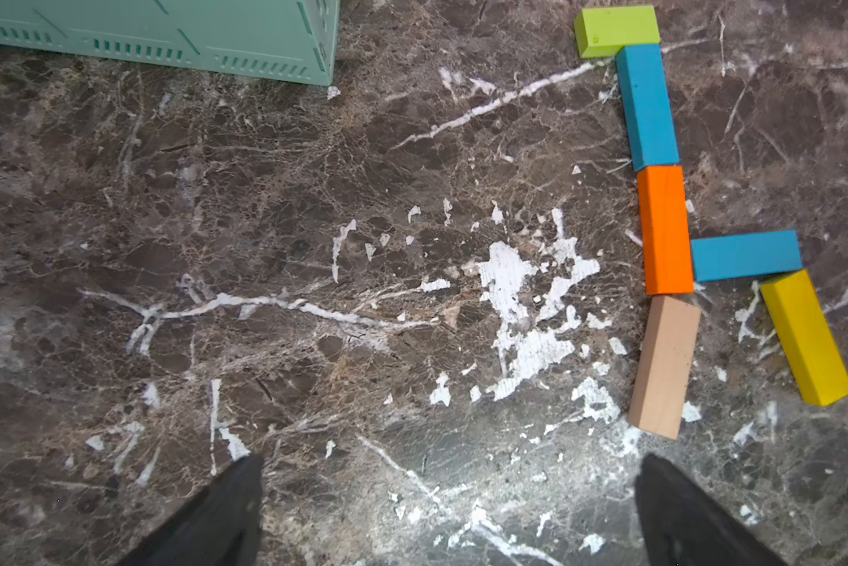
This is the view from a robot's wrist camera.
Q1. How far in the gripper's pointing direction does the tan block seen at <669, 340> lie beyond the fingertips?
A1. Along the tool axis, the tan block seen at <669, 340> sits beyond the tool tip by 16 cm.

Q2. do i go right to grab the teal blue block seen at <748, 255>? Yes or no?
A2. Yes

Q3. how far ahead of the gripper tips is the orange block seen at <665, 231> along its axis
A3. To be level with the orange block seen at <665, 231>, the gripper must still advance 20 cm.

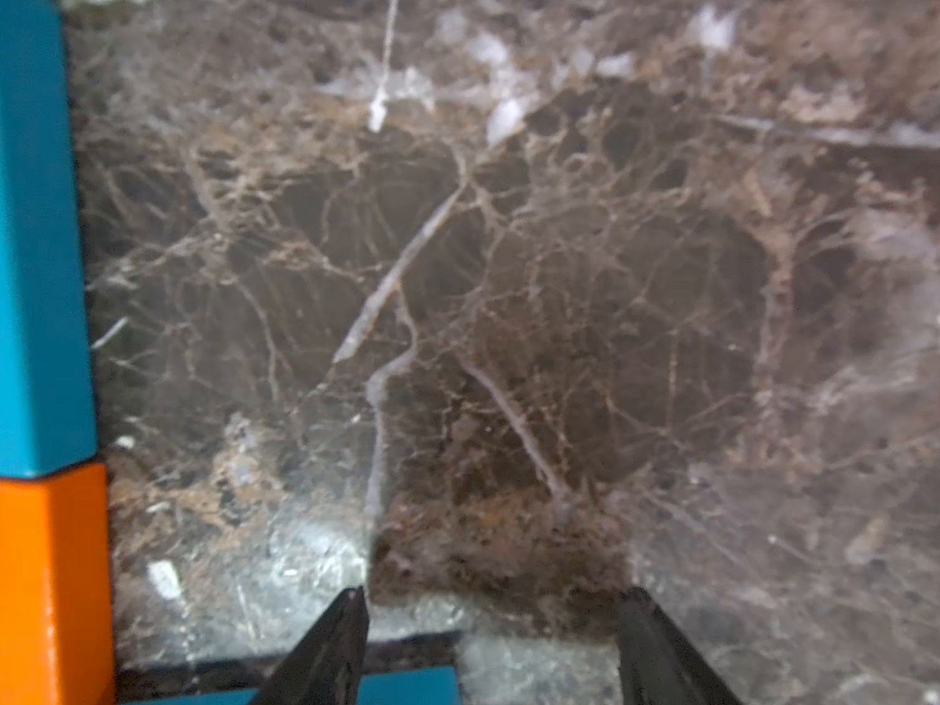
Q4. do i go right to grab the orange block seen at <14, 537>? Yes or no?
A4. No

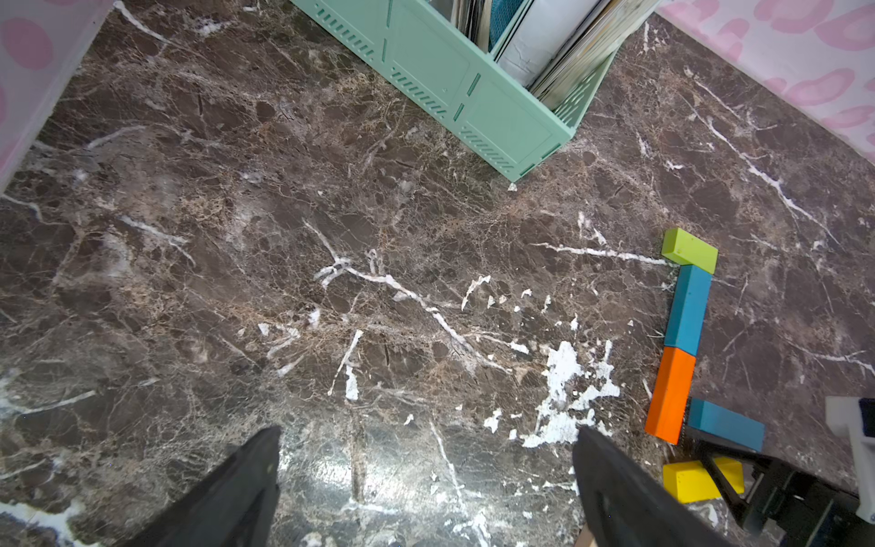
Q5. do i go right to grab the lime-green block seen at <685, 249>? Yes or no?
A5. Yes

